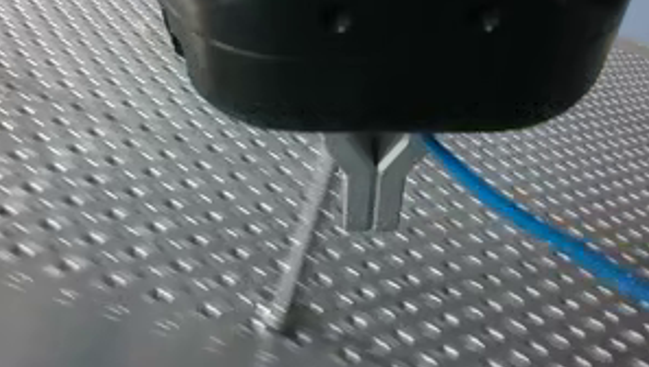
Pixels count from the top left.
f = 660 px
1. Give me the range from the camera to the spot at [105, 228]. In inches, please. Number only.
11.5
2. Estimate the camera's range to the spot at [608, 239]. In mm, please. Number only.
393
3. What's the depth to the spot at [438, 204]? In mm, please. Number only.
379
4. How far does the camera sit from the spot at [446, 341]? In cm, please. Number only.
28.5
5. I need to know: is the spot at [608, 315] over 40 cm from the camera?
Nope
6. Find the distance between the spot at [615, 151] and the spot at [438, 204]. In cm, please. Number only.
20.4
